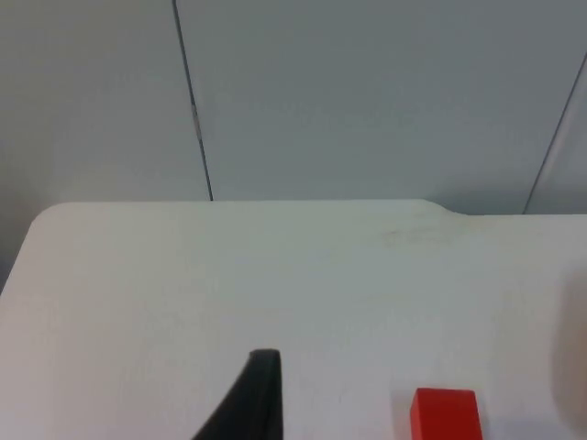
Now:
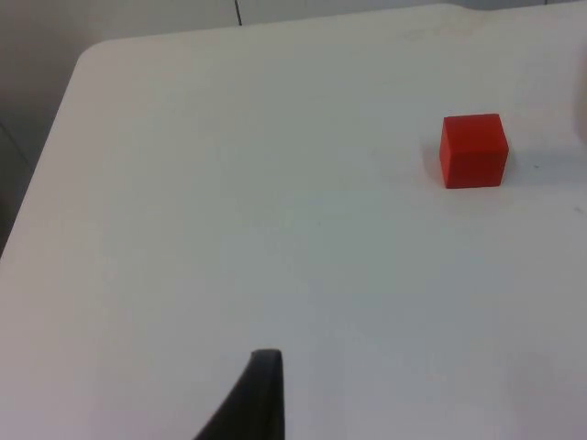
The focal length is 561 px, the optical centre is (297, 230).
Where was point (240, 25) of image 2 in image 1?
[212, 200]
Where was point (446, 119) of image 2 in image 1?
[418, 389]
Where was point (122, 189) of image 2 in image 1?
[57, 422]
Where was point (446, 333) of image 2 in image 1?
out of view
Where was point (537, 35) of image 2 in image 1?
[518, 254]
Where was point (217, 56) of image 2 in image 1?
[184, 238]
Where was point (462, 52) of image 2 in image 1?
[440, 267]
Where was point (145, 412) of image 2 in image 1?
out of view
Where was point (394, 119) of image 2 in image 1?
[365, 352]
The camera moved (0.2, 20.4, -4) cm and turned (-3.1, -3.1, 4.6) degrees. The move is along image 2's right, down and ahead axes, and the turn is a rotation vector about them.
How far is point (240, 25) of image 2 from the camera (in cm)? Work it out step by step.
Match in image 1: (212, 200)
Lens distortion: small
Without the rotation = (212, 200) rotated by (3.1, 3.1, -4.6) degrees = (239, 175)
Disparity in y = 175 - 25 = 150 px
Pixels from centre = 175 - 230 = -55 px
Depth = (focal length * move down - pixels from centre * move ahead) / disparity = (561 * 20.4 - (-55) * (-4)) / 150 = (11444.4 - 220) / 150 = 11224.4 / 150 = 74.8 cm
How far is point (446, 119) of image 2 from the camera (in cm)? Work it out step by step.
Match in image 1: (418, 389)
Lens distortion: small
Without the rotation = (418, 389) rotated by (3.1, 3.1, -4.6) degrees = (460, 347)
Disparity in y = 347 - 119 = 228 px
Pixels from centre = 347 - 230 = 117 px
Depth = (focal length * move down - pixels from centre * move ahead) / disparity = (561 * 20.4 - 117 * (-4)) / 228 = (11444.4 - (-468)) / 228 = 11912.4 / 228 = 52.2 cm
